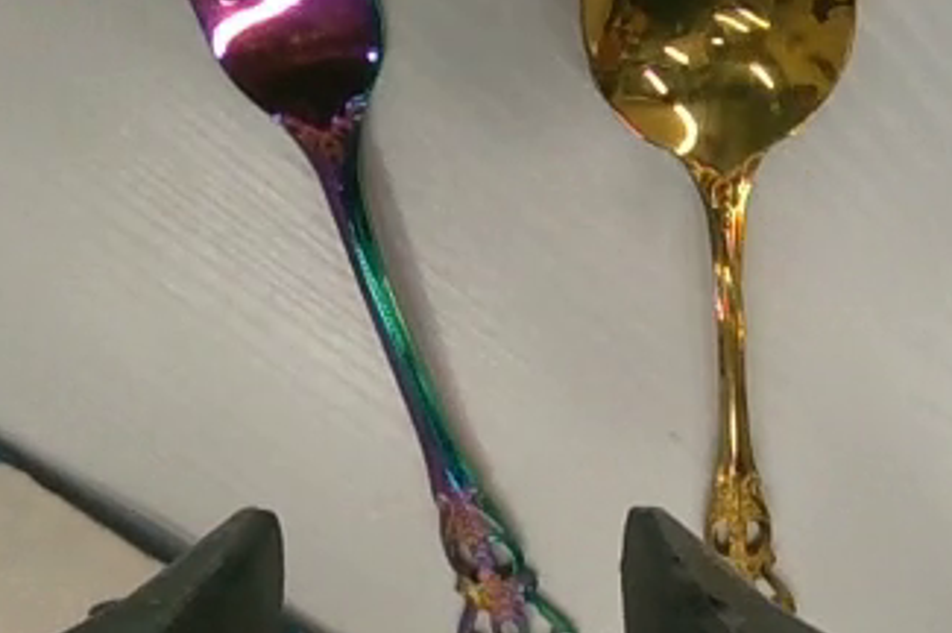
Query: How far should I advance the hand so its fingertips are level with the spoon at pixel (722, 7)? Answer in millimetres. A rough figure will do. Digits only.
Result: 39
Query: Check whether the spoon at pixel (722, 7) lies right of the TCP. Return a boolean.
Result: True
